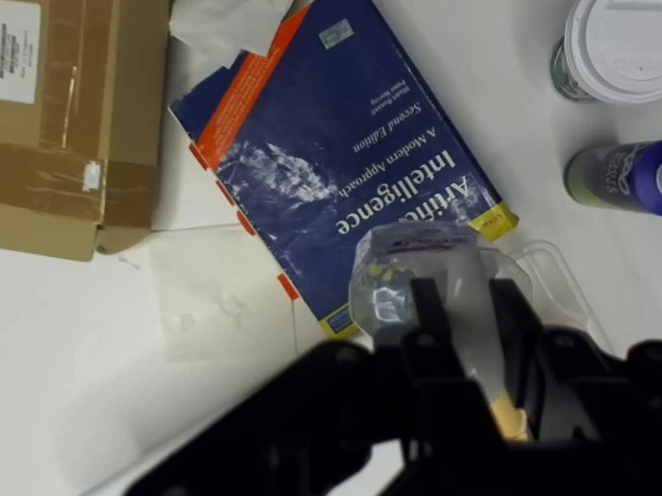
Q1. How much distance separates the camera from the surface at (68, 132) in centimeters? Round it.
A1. 45 cm

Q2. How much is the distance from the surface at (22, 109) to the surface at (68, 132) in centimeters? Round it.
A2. 4 cm

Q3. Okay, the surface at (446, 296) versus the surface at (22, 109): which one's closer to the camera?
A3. the surface at (446, 296)

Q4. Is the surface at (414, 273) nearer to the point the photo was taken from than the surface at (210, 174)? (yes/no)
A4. yes

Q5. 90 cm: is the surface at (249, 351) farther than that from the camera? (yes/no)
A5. no

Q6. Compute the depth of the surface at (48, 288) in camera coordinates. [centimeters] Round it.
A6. 53 cm

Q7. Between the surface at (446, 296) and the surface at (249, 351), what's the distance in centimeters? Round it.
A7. 39 cm

